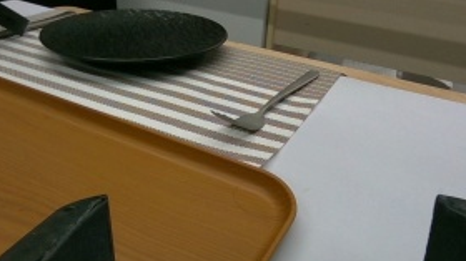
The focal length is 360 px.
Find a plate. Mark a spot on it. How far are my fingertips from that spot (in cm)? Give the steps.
Where the fingertips would meet: pixel (264, 206), depth ≈ 11.2 cm
Plate: pixel (127, 35), depth ≈ 44.0 cm
Forward = object depth - fingertip depth = 44.0 - 11.2 = 32.8 cm
Right of the fingertips ≈ -14.1 cm
Down from the fingertips ≈ -19.0 cm
Distance = sqrt(forward^2 + right^2 + down^2) = sqrt(32.8^2 + (-14.1)^2 + (-19.0)^2) = 40.4 cm
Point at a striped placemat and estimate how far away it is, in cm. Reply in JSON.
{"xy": [163, 97], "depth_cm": 32.9}
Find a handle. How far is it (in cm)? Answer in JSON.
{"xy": [308, 77], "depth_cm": 38.7}
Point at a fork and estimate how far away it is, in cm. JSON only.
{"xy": [250, 122], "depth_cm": 29.9}
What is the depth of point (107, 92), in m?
0.333
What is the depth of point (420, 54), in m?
1.265
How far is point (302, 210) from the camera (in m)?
0.219
